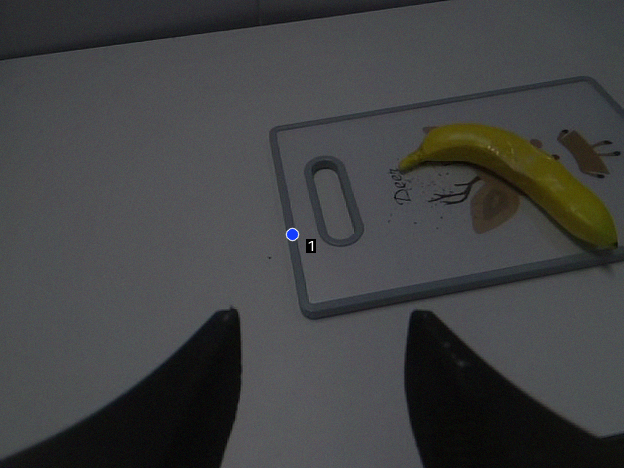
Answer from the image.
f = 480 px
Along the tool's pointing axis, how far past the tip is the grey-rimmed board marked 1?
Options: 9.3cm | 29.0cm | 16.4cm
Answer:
29.0cm
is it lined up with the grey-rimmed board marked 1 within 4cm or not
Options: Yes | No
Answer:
No
